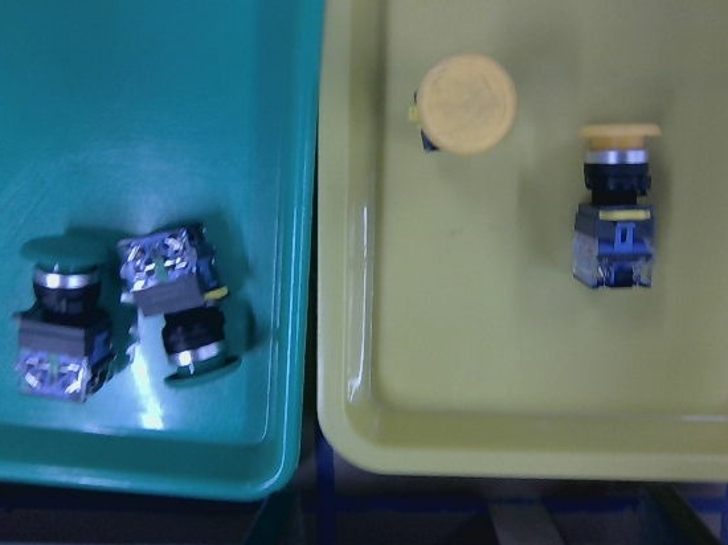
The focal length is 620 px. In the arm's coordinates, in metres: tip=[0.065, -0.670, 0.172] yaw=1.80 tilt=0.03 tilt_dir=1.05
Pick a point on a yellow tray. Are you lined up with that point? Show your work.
Yellow tray: at (470, 361)
Where the gripper would land: (437, 351)
Offset right in the image ≈ 0.018 m
Offset up in the image ≈ -0.006 m
Image right, in the arm's axes = (cos(yaw), sin(yaw)) = (cos(1.80), sin(1.80)) = (-0.227, 0.974)
Image up, in the arm's axes = (-sin(yaw), cos(yaw)) = (-0.974, -0.227)
Move = offset right × image right + offset up × image up = 0.018 × (-0.227, 0.974) + (-0.006) × (-0.974, -0.227) = (0.002, 0.019) m
Target = tip + move = (0.065, -0.670) + (0.002, 0.019) = (0.067, -0.651) m
Distance to move = √(0.002² + 0.019²) = 0.019 m
Lined up (within 0.02 m)? 0.019 < 0.02, so yes
